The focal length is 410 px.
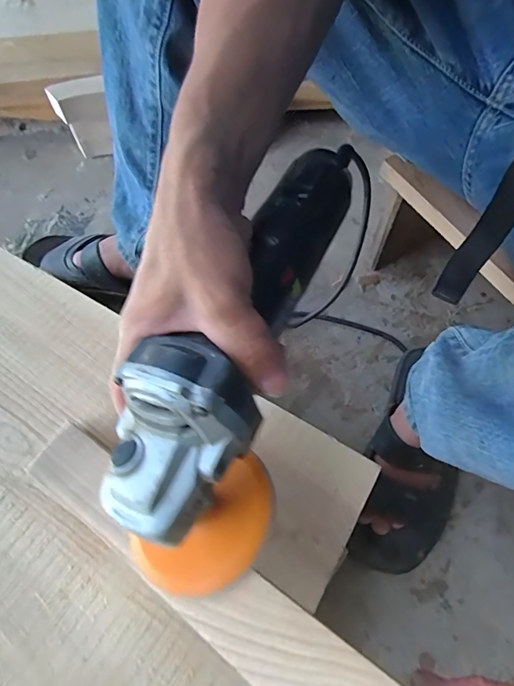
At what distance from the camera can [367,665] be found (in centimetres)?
18.8

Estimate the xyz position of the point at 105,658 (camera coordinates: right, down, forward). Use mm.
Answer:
(-106, 220, 288)

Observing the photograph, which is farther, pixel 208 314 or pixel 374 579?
pixel 374 579

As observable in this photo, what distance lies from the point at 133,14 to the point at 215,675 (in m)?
0.523

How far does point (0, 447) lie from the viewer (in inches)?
14.14

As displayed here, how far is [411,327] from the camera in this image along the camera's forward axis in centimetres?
58.1

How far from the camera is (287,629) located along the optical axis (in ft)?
0.688

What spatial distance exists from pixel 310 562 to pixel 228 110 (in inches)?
12.13

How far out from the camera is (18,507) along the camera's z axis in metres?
0.337

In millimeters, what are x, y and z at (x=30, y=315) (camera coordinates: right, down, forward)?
(-231, -27, 420)

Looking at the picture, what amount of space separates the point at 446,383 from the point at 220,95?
0.792 feet

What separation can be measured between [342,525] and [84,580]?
0.657 ft

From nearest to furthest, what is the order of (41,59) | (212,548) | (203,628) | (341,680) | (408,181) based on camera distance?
(341,680)
(203,628)
(212,548)
(408,181)
(41,59)

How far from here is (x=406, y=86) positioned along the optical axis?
1.128ft

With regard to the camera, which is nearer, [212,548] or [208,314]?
[208,314]

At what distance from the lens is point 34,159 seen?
2.500 feet

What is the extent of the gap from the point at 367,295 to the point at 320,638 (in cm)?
47.5

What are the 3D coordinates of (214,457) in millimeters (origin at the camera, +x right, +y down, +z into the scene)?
(-21, 56, 204)

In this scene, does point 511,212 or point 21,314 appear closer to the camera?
point 511,212

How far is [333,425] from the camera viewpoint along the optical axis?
0.512 metres

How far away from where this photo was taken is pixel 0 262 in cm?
44.9

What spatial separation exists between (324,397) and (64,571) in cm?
33.7

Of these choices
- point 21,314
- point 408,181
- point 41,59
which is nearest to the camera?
point 21,314
